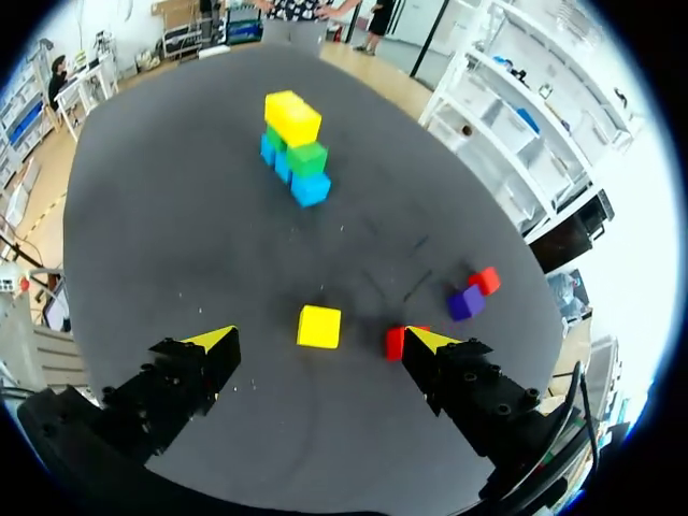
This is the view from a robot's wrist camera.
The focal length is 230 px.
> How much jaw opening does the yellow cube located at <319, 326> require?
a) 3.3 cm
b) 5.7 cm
a) 3.3 cm
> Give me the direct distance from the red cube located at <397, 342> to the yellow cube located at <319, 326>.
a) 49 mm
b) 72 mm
b) 72 mm
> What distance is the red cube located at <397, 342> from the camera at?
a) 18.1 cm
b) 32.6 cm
a) 18.1 cm
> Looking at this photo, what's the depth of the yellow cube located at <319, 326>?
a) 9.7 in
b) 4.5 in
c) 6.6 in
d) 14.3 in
c) 6.6 in
